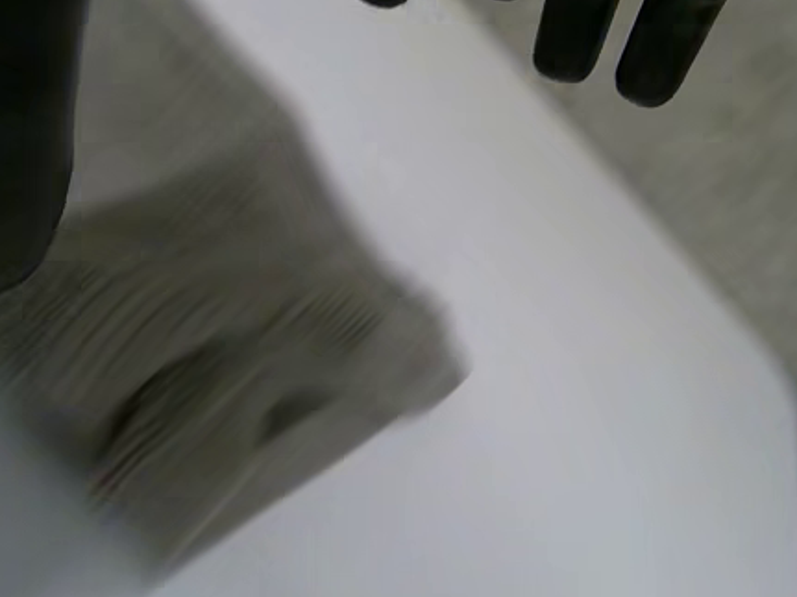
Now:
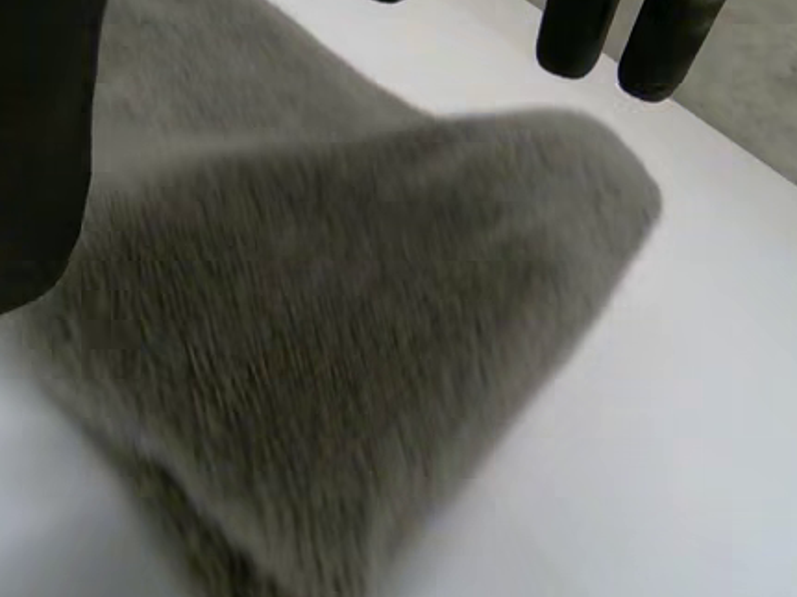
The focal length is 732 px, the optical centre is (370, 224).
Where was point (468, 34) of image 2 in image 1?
out of view
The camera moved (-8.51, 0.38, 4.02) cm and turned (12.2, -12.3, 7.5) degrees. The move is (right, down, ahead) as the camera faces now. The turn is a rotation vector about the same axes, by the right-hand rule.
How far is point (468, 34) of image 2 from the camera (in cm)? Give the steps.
Same point in image 1: out of view, so can't triangulate
Estimated depth ≈ 53.2 cm
